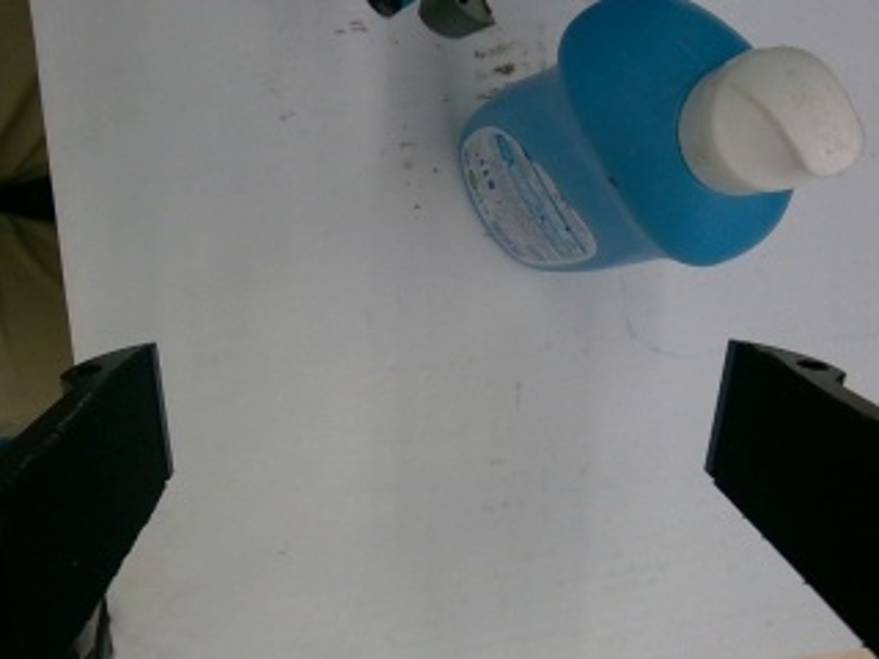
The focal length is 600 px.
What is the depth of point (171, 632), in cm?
33.4
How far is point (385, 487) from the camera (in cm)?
33.5
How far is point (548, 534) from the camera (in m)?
0.345
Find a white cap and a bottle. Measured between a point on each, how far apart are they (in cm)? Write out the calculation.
White cap: at (773, 130), depth ≈ 13.3 cm
Bottle: at (638, 155), depth ≈ 16.1 cm
Gap across the image ≈ 1.8 cm
Depth gap = 16.1 − 13.3 = 2.8 cm
Total distance = √(gap across the image² + depth gap²) = √(1.8² + 2.8²) = 3.3 cm
